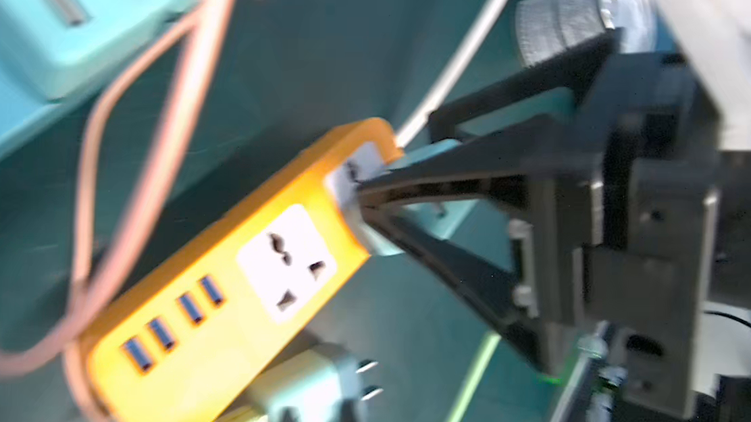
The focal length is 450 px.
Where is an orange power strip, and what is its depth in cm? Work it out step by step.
Position in the image: (188, 337)
Endpoints: (113, 413), (392, 133)
Size in the image = sqrt((392 - 113)^2 + (413 - 133)^2) = 395 px
True size ≈ 15.0 cm
Depth = focal length * true size / size in the image = 450 * 15.0 / 395 = 17.1 cm
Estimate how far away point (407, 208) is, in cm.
17.2
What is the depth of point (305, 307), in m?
0.185
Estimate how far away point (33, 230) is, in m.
0.161
